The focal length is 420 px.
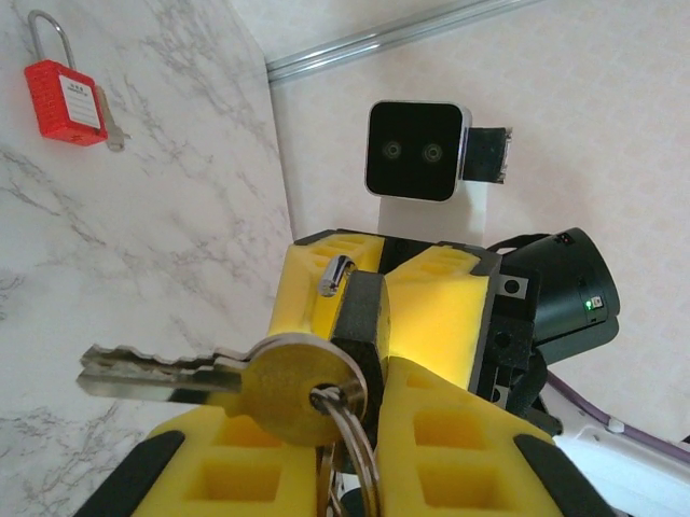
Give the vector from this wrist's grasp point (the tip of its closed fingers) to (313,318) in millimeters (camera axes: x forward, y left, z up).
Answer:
(18, 9, 13)

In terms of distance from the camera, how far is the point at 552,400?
0.983ft

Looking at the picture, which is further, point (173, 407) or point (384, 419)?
point (173, 407)

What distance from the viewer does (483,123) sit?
2.530 ft

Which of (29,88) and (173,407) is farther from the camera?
(173,407)

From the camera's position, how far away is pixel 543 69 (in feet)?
2.497

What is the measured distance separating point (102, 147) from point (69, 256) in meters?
0.101

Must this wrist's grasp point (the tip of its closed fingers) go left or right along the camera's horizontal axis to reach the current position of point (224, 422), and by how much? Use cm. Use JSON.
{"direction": "left", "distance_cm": 2.0}

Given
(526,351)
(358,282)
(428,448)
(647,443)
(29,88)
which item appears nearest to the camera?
(428,448)

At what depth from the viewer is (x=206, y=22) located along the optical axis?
58.6 cm

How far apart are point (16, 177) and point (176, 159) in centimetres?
18.9

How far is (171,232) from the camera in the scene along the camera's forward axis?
0.392m

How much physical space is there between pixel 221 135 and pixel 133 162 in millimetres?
212

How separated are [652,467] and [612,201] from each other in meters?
0.528

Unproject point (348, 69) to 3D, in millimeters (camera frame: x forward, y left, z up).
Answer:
(851, -10, 379)

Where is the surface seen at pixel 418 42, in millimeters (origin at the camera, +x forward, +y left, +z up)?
(825, -148, 422)

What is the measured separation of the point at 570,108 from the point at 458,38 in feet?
0.818

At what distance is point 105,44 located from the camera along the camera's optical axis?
0.356 metres

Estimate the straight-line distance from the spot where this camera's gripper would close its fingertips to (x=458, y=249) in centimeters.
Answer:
8.8

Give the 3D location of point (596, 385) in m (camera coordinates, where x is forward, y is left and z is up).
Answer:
(0.661, -0.400, -0.203)

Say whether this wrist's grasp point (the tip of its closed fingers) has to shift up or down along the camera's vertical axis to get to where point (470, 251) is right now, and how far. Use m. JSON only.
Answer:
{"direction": "up", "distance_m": 0.032}

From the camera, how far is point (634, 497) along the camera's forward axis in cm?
30.0

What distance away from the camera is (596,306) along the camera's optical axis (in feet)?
0.752

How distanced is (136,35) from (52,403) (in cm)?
34.5

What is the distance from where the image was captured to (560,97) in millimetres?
746

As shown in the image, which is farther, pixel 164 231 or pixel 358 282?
pixel 164 231

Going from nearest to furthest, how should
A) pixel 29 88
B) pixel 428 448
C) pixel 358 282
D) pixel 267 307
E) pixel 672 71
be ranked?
pixel 428 448
pixel 358 282
pixel 29 88
pixel 267 307
pixel 672 71
